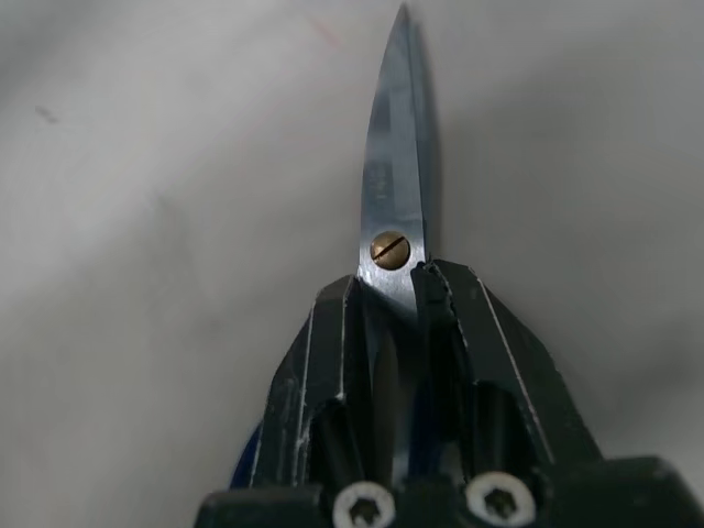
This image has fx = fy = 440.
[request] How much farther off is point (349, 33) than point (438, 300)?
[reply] That's about 48 millimeters.
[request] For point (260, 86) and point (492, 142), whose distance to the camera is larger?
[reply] Point (260, 86) is more distant.
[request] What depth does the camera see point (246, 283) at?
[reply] It's 121 millimeters away.
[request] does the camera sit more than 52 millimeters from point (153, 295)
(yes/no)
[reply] Yes.
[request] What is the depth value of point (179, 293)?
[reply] That's 125 millimeters.
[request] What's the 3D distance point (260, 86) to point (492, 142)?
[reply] I get 72 millimeters.
